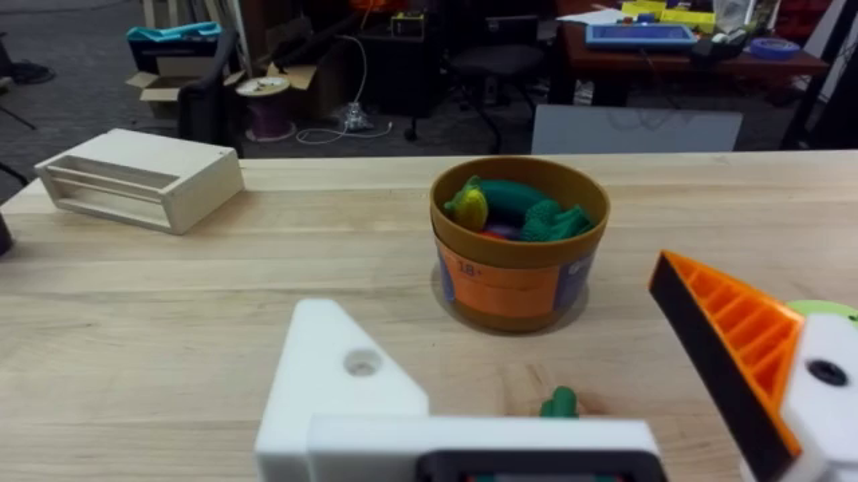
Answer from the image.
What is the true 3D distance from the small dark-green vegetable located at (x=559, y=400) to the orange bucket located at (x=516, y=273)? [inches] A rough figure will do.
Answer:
4 inches
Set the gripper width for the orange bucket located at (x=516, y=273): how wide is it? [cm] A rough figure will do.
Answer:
12 centimeters
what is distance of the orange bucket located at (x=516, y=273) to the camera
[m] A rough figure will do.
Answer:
0.35 meters
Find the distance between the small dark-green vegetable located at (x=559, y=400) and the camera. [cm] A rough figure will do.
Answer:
32 centimeters
